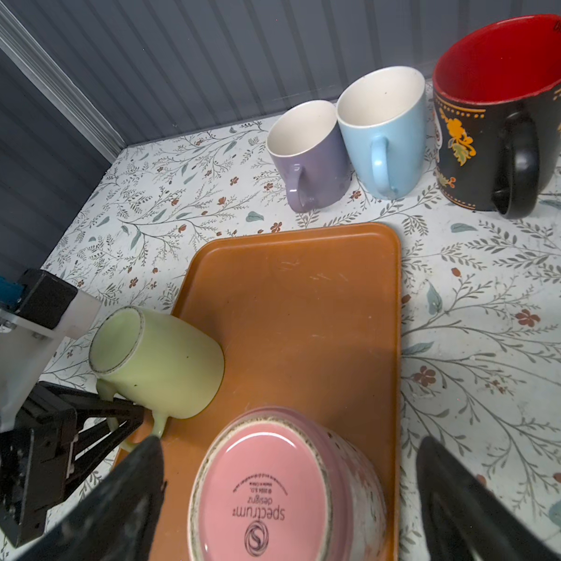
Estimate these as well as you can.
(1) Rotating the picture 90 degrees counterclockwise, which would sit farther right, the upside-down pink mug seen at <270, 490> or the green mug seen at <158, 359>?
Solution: the upside-down pink mug
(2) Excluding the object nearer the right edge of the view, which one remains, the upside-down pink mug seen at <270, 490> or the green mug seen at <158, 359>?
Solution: the green mug
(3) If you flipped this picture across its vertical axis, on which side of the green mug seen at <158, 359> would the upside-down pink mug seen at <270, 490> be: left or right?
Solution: left
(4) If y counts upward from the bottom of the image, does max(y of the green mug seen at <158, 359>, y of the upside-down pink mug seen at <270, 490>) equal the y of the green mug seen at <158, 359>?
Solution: yes
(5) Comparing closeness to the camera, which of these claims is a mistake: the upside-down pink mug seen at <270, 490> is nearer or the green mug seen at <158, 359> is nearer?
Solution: the green mug is nearer
